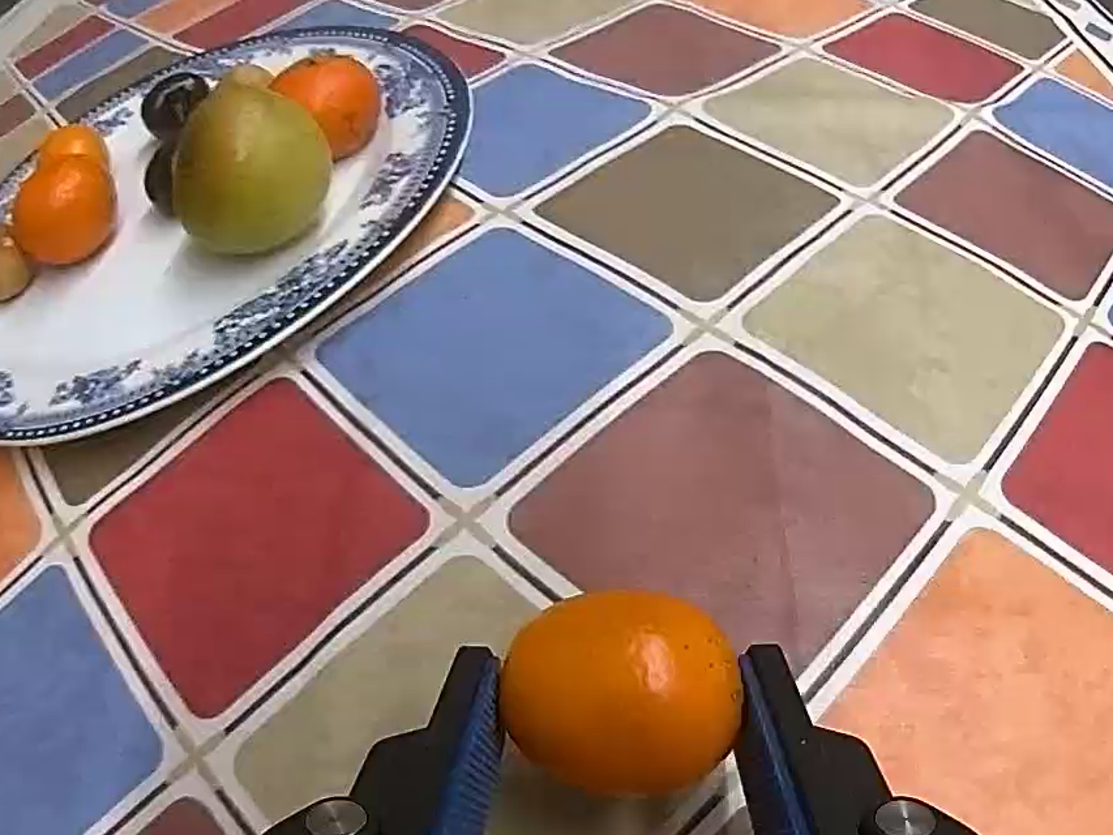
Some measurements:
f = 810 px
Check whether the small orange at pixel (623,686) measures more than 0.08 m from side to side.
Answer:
no
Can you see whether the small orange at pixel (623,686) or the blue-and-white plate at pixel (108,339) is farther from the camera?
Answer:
The blue-and-white plate sits farther back.
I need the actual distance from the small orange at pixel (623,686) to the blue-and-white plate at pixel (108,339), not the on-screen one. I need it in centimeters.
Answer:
Estimated: 19.3 cm.
